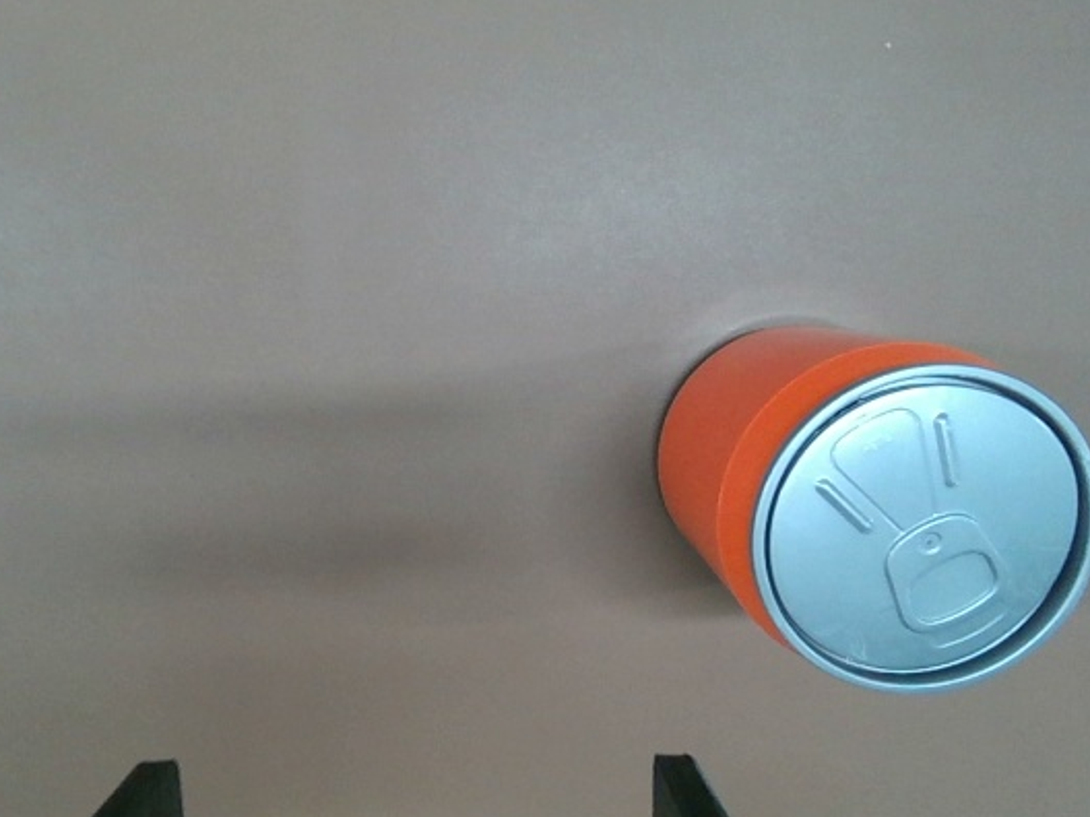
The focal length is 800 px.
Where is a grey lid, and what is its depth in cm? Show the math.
Pixel: (932, 510)
Opposite edges: (927, 368), (927, 688)
Size in the image = 688 - 368 = 320 px
True size ≈ 16.2 cm
Distance = focal length × true size / size in the image = 800 × 16.2 / 320 = 40.5 cm
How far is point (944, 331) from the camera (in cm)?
55.5
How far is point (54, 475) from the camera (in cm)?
61.0
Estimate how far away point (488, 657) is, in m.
0.628
